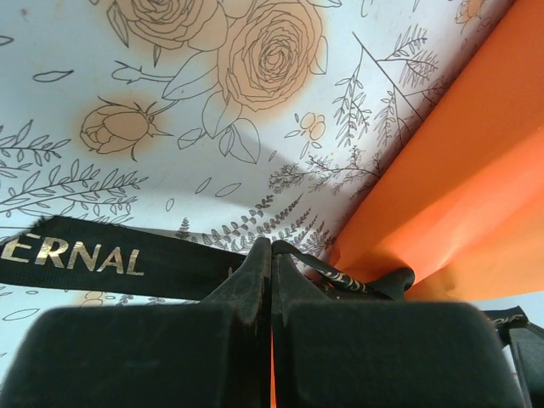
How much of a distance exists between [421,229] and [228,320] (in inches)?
6.71

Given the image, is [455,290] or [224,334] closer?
[224,334]

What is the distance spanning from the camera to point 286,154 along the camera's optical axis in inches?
6.04

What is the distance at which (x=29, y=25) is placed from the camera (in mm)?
73

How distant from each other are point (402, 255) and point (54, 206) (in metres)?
0.177

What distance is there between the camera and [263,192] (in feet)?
0.530

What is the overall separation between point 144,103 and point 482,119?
157 mm

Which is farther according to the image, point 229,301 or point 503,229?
point 503,229

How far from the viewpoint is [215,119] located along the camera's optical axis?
11.8cm

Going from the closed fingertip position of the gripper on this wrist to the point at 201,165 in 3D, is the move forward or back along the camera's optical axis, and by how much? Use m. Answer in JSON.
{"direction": "back", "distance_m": 0.021}

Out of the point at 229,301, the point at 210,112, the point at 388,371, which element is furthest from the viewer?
the point at 210,112

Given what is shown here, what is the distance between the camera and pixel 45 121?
87 millimetres

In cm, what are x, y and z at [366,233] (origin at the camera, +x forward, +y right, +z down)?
(20.8, 6.1, 1.8)

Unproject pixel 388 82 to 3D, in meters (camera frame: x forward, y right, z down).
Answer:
(0.163, 0.059, -0.060)

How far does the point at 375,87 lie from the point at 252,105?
0.230 ft

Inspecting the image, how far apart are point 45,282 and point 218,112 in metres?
0.087

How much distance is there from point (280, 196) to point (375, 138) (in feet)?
0.218

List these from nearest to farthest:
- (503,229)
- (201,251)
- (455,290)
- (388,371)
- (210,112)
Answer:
(388,371) < (210,112) < (201,251) < (503,229) < (455,290)

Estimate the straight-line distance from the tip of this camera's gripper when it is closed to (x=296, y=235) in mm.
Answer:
62

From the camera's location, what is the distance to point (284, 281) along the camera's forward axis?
0.309 feet

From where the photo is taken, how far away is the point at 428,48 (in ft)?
0.539

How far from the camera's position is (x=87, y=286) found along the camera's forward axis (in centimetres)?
12.9

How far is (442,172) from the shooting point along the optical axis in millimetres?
173

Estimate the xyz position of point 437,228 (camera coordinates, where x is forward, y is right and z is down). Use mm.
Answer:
(180, 92, 13)

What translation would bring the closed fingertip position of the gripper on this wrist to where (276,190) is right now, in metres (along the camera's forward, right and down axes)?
(0.018, 0.003, -0.026)

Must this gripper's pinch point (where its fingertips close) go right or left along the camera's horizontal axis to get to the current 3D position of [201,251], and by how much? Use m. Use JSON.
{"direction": "left", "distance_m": 0.033}

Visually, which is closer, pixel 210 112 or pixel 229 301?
pixel 229 301
